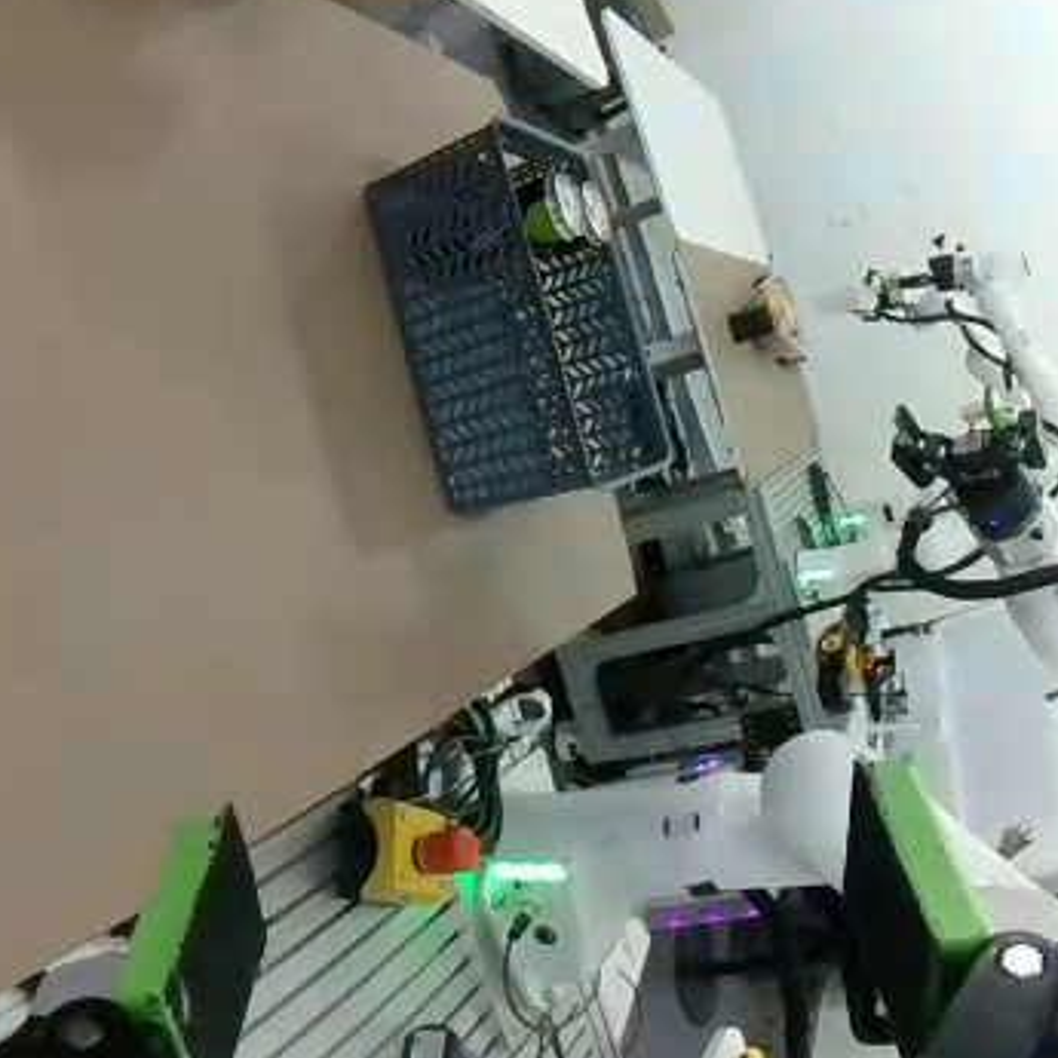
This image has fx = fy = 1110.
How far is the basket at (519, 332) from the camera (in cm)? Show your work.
True size ≈ 28.4 cm
Opposite edges: (464, 140), (564, 491)
Size in the image = √((564 − 464)² + (491 − 140)²) = 365 px
Distance from the camera = focal length × true size ÷ size in the image = 1110 × 28.4 ÷ 365 = 86.4 cm
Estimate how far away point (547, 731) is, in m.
1.202
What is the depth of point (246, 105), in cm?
73.6
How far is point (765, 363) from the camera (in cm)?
296.5
